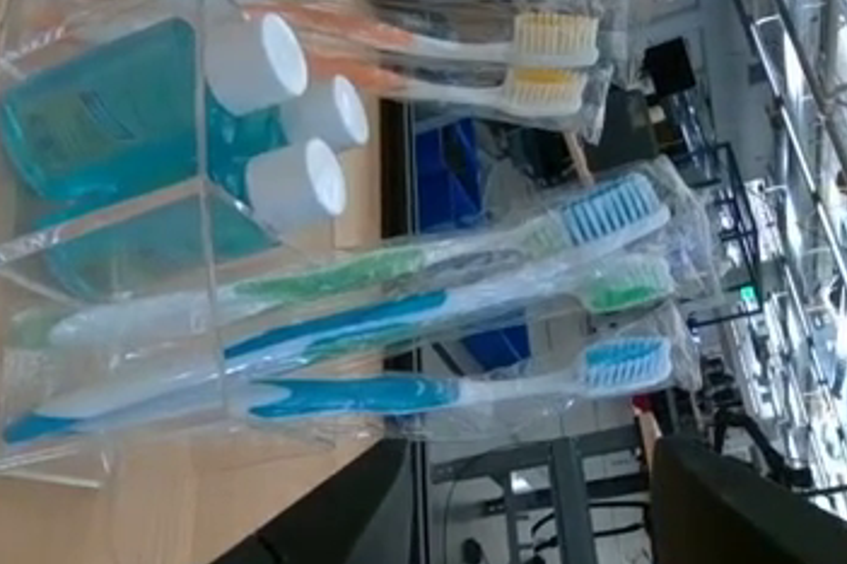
Looking at the image, how far left or right of the fingertips is the toothbrush at (165, 394)?
A: right by 8.4 centimeters B: left by 8.4 centimeters
Answer: B: left by 8.4 centimeters
Looking at the image, how far left or right of the fingertips is the white cap at (298, 196)?
A: left by 5.3 centimeters B: right by 5.3 centimeters
Answer: A: left by 5.3 centimeters
I'd like to know the vertical offset, gripper frame, from my fingers' line to the white cap at (298, 196).
Answer: Up by 1.7 centimeters.
Along the approach direction, how far is the white cap at (298, 196) past the fingertips?
A: 23.0 centimeters B: 11.4 centimeters
Answer: B: 11.4 centimeters
What's the remaining forward stroke to the toothbrush at (165, 394)?
A: 38.0 centimeters B: 17.8 centimeters C: 3.9 centimeters D: 8.3 centimeters
Answer: D: 8.3 centimeters
